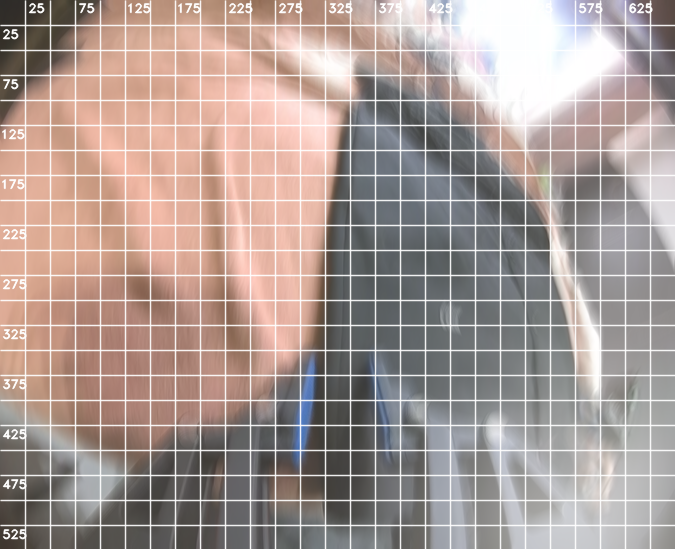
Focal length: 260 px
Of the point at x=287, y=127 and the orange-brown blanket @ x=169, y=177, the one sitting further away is the point at x=287, y=127.
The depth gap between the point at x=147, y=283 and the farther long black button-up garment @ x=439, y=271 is 8.9 centimetres.
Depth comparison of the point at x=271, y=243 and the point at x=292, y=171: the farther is the point at x=292, y=171.
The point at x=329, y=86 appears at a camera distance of 24.3 centimetres.
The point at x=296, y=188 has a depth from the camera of 16.4 centimetres.
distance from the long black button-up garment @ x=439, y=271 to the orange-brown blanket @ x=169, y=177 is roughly 19.5 centimetres
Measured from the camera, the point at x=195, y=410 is 9.3 centimetres away.
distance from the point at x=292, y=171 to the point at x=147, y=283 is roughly 12.2 centimetres
